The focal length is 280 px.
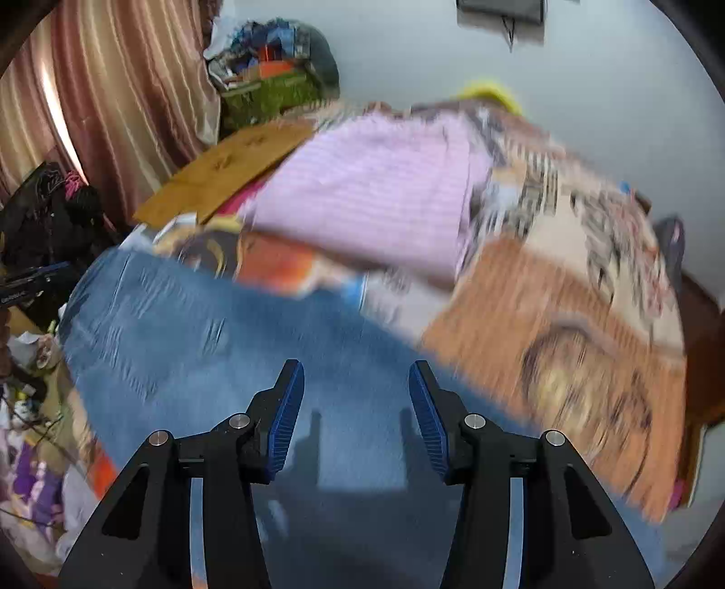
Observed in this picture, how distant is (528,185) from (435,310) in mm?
371

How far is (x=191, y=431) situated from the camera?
5.89 inches

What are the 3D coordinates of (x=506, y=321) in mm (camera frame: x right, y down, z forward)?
(147, 21, 239)

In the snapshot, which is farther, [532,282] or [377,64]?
[377,64]

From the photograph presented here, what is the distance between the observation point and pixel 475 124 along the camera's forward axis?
49.4 cm

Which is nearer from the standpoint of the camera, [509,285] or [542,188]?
[509,285]

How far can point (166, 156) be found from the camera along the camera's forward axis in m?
1.173

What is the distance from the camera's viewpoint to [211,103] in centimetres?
121.6

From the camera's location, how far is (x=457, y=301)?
10.28 inches

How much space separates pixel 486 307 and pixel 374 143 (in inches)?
10.18

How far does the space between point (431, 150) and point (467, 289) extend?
0.650 feet

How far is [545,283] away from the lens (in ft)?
0.828

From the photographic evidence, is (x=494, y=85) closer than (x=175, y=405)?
No

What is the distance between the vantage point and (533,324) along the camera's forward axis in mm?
233

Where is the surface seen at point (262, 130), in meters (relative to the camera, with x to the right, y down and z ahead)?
(-0.305, -0.569, 0.782)

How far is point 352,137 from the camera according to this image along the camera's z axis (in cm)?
33.9

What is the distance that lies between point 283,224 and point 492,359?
276 millimetres
